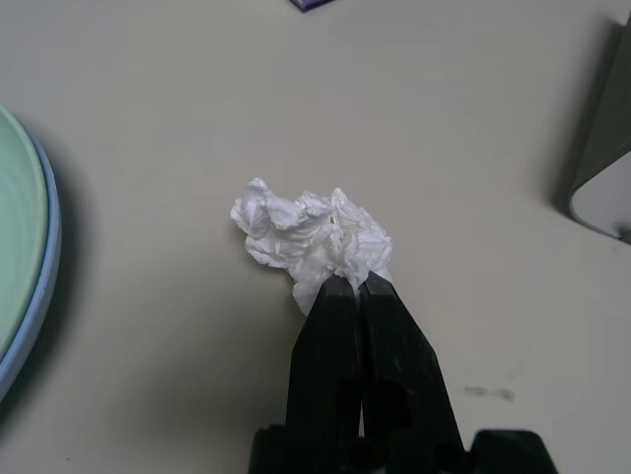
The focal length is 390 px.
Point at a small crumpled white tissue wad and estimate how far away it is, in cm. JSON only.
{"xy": [314, 237], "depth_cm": 12.1}
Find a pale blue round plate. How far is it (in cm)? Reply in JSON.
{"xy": [44, 267], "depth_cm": 12.5}
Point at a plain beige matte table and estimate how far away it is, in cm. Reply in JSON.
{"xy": [177, 296], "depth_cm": 14.7}
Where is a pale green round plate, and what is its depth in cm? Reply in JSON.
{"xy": [15, 222], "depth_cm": 14.1}
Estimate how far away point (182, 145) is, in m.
0.18
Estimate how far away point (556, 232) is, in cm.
15.9
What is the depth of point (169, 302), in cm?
14.6
